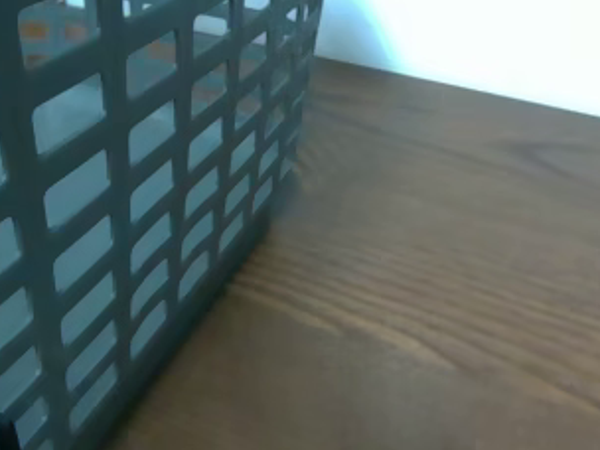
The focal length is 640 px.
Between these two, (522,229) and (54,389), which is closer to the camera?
(54,389)

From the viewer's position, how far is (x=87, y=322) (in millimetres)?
211

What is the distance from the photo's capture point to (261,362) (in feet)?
1.047

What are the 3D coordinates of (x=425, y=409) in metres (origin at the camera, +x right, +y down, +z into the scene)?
(0.059, 0.087, 0.300)

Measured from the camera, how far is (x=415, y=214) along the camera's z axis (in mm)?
433

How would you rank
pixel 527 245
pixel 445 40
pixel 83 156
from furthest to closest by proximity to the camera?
1. pixel 445 40
2. pixel 527 245
3. pixel 83 156

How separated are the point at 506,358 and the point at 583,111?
34.1cm

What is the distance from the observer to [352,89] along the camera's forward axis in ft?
1.941

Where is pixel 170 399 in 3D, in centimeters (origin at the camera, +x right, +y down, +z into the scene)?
(-6.0, 8.1, 29.8)

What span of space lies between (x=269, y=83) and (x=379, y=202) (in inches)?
6.92

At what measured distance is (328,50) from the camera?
65.0 cm

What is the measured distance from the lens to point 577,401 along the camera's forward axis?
1.012ft

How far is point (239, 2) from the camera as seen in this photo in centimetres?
23.0

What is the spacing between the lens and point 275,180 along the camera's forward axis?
359 mm

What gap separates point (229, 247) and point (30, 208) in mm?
169

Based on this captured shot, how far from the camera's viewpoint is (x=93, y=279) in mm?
199

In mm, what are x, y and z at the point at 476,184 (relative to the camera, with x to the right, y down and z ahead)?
(131, -30, 469)

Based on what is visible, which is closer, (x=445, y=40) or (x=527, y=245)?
(x=527, y=245)

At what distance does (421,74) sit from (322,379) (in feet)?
1.307

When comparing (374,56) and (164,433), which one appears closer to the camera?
(164,433)

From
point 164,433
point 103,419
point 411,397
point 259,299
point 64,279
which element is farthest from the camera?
point 259,299

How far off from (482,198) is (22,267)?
0.355 meters

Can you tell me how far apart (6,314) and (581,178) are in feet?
1.406
